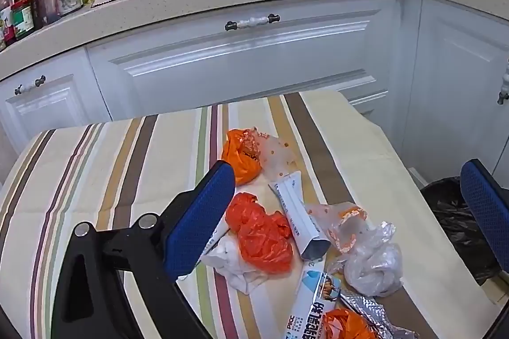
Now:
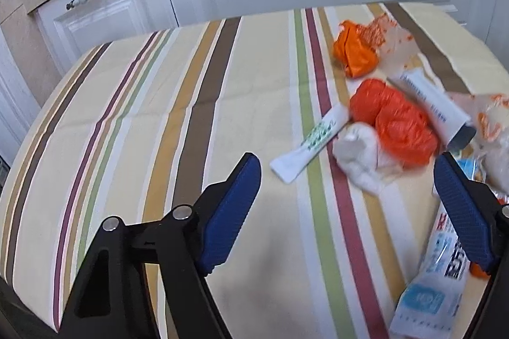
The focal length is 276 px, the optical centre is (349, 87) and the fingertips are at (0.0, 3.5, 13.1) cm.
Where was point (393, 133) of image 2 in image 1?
[249, 248]
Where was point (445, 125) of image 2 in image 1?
[299, 238]
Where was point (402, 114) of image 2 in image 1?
[256, 232]
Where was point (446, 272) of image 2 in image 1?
out of view
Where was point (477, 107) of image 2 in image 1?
[328, 222]
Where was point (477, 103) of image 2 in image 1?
[328, 218]
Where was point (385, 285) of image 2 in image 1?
out of view
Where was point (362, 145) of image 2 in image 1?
[224, 259]
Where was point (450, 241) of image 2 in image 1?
[296, 338]
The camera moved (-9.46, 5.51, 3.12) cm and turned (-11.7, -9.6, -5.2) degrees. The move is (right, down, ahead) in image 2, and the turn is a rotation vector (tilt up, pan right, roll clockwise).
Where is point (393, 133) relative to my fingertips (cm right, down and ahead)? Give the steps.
In image 1: (249, 248)
Lens distortion: too large to triangulate
Depth by eye ≈ 20.5 cm
Right of the camera = (x − centre x) × depth / focal length = (393 − 349) × 20.5 / 276 = 3.3 cm
Down from the camera = (y − centre y) × depth / focal length = (133 − 87) × 20.5 / 276 = 3.4 cm
Offset = (right, down, depth) − fingertips = (3.3, 3.4, 20.5) − (0.0, 3.5, 13.1) = (3.3, -0.1, 7.4) cm
Would closing now pinch that exact spot? no
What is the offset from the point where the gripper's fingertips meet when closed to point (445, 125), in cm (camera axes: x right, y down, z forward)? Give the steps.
In image 1: (299, 238)
Lens distortion: too large to triangulate
Depth by eye ≈ 21.5 cm
Right of the camera ≈ 7.9 cm
Down from the camera ≈ 3.1 cm
Offset = (right, down, depth) − fingertips = (7.9, 3.1, 21.5) − (0.0, 3.5, 13.1) = (7.9, -0.4, 8.4) cm
Would closing now pinch that exact spot? no
